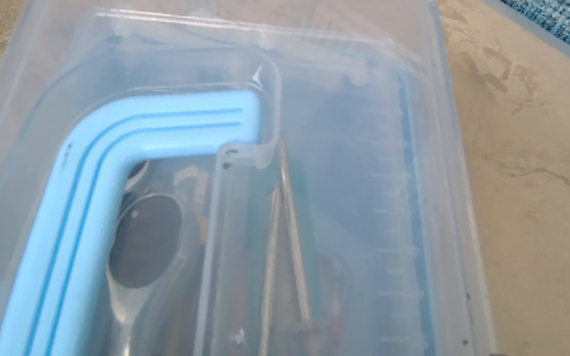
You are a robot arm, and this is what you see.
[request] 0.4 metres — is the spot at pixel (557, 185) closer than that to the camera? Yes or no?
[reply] Yes.
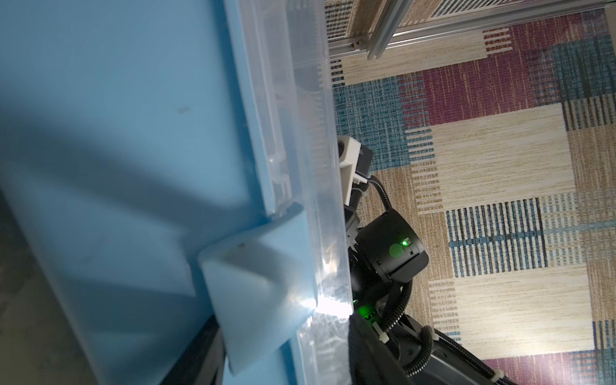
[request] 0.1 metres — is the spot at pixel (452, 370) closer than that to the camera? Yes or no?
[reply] No.
